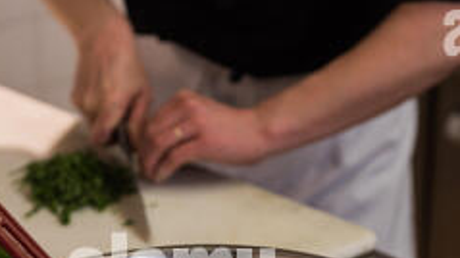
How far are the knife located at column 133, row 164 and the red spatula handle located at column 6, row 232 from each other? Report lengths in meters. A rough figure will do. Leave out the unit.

0.7

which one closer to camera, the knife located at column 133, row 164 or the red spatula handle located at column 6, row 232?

red spatula handle

